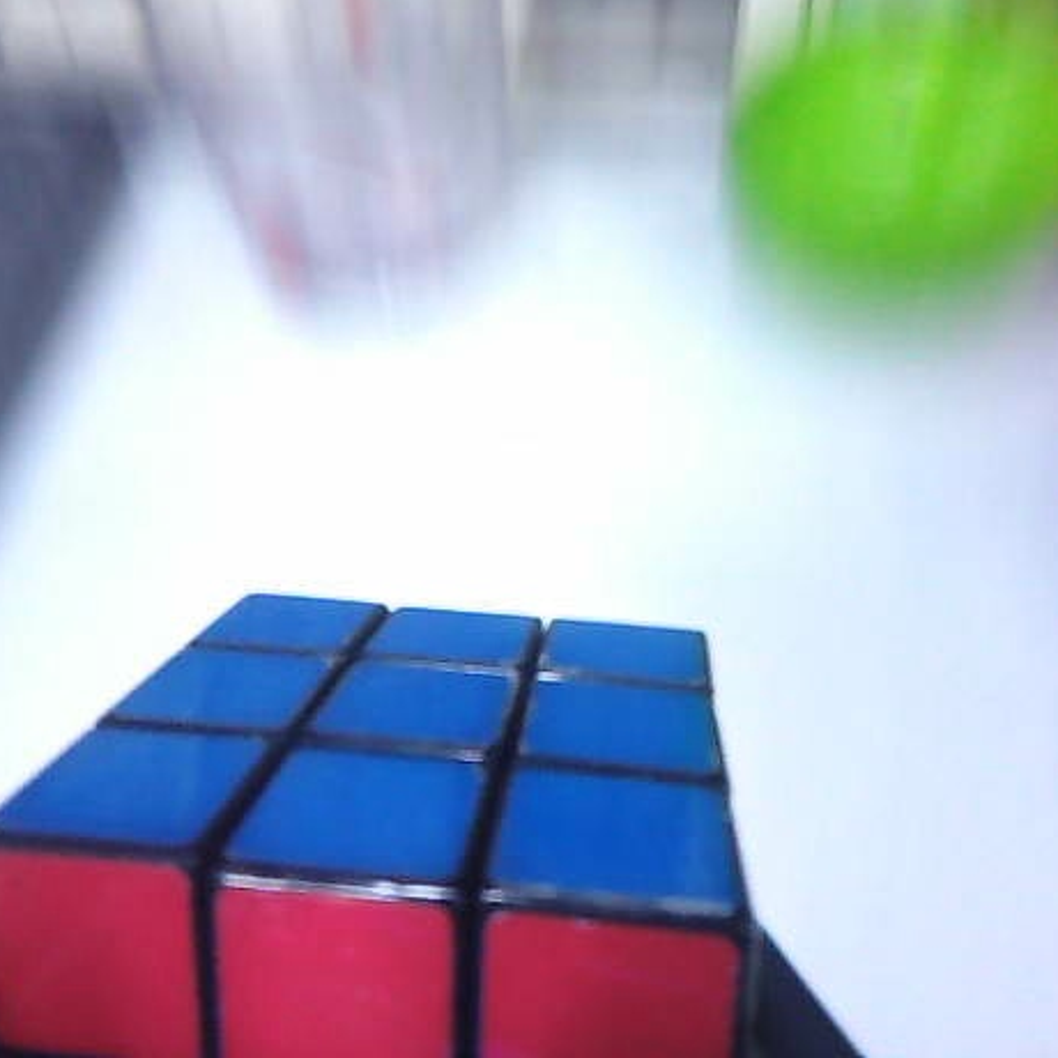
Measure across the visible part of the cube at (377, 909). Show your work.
Physical size ≈ 1.8 cm
Edges: (214, 898), (468, 916)
Size in pixels = √((468 − 214)² + (916 − 898)²) = 255 px
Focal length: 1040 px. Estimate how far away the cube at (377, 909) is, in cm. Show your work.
Depth = focal length × physical size ÷ size in pixels = 1040 × 1.8 ÷ 255 = 7.3 cm
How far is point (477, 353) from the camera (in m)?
0.272
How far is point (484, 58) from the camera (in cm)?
23.0
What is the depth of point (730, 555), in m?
0.233
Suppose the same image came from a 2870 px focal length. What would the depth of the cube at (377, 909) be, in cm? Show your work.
Depth = focal length × physical size ÷ size in pixels = 2870 × 1.8 ÷ 255 = 20.3 cm
